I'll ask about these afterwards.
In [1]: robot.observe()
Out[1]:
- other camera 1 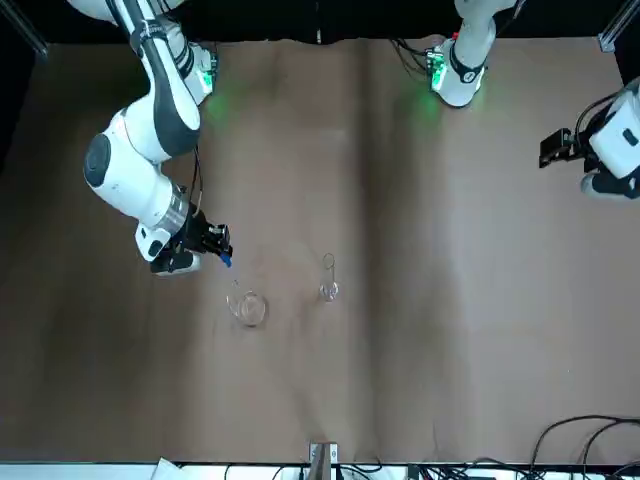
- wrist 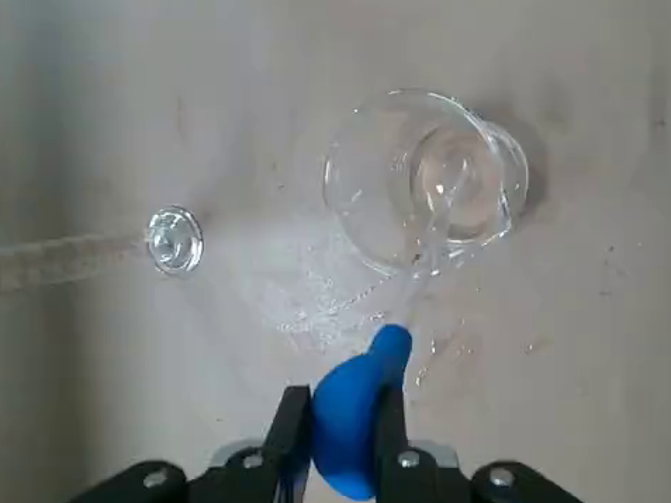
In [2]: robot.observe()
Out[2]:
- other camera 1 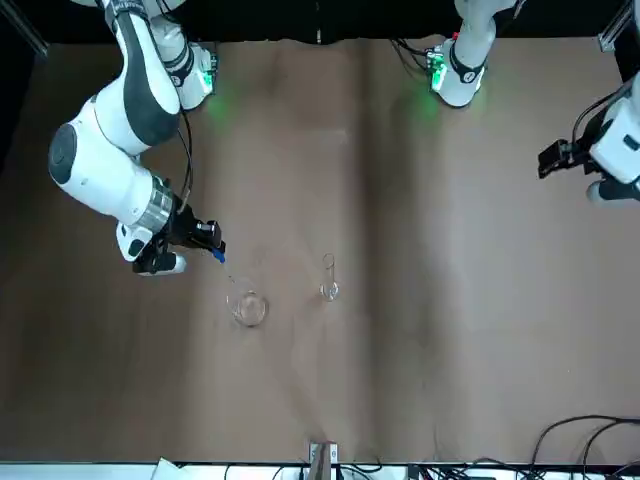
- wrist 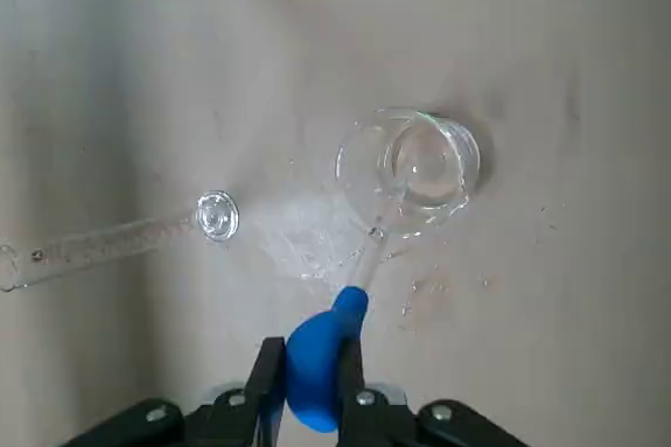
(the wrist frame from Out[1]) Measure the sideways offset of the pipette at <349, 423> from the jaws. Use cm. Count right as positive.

0.2

